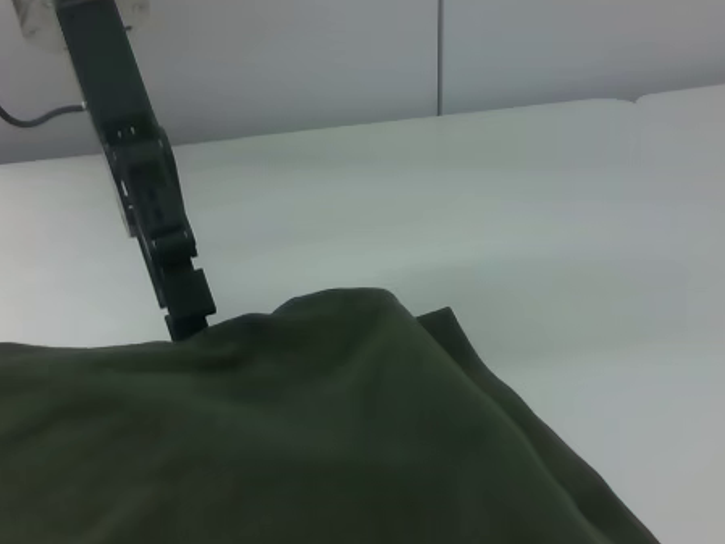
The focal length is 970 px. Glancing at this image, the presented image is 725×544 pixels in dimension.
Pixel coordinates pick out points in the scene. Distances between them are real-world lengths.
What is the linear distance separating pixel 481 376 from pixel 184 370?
134 millimetres

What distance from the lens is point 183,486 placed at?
14.54 inches

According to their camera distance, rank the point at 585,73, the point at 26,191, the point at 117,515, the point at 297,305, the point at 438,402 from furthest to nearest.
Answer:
the point at 585,73
the point at 26,191
the point at 297,305
the point at 438,402
the point at 117,515

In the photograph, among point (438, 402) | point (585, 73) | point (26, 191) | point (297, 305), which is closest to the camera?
point (438, 402)

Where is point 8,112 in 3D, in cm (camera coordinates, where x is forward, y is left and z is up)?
(75.5, 27.1, 12.2)

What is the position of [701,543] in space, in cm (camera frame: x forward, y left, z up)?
(33.6, -11.6, -9.3)

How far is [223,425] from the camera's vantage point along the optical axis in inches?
15.86

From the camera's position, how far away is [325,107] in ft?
2.656

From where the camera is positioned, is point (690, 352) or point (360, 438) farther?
point (690, 352)

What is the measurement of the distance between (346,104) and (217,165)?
144 mm

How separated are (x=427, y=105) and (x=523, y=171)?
0.171 meters

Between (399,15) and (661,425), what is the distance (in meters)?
0.484

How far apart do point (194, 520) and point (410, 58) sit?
0.538m

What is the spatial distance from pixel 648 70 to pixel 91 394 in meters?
0.616

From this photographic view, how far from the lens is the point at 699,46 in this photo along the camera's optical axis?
34.01 inches

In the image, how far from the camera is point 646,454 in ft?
1.259

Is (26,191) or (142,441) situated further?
(26,191)

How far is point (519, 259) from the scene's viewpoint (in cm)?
55.5

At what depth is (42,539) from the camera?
1.151 feet

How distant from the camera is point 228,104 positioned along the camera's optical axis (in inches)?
31.14

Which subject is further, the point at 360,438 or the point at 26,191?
the point at 26,191

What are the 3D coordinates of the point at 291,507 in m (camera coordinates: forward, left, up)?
(0.357, 0.026, -0.086)

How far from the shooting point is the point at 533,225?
60.0 centimetres
